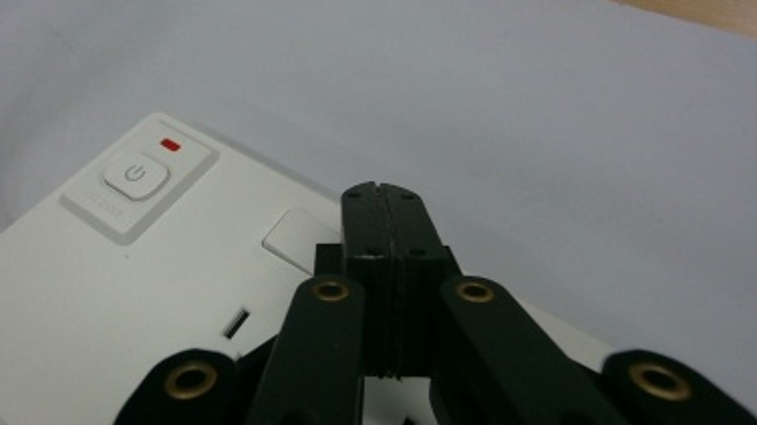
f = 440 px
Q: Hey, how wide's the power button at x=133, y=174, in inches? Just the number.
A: 0.5
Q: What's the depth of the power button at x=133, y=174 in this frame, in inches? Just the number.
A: 4.9
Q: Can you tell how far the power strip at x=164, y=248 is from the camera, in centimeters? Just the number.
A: 11.3
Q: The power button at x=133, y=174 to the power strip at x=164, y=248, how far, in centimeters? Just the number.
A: 2.7
